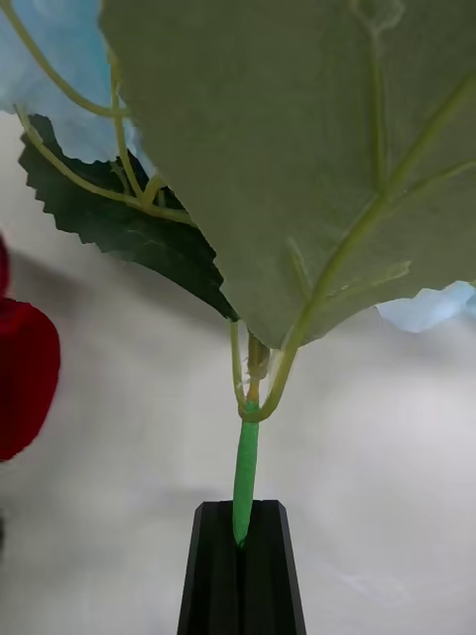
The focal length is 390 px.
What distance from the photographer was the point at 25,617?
0.373 ft

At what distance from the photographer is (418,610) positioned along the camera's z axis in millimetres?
116

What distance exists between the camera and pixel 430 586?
0.117 meters

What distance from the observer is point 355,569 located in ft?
0.380

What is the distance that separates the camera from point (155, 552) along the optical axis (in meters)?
0.116

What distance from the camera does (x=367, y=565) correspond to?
11.6cm

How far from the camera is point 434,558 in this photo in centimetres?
11.7

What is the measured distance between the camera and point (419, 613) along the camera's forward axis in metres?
0.116

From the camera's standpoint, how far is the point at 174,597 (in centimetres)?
11.6

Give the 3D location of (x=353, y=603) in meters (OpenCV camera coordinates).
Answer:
(0.036, 0.085, 0.115)
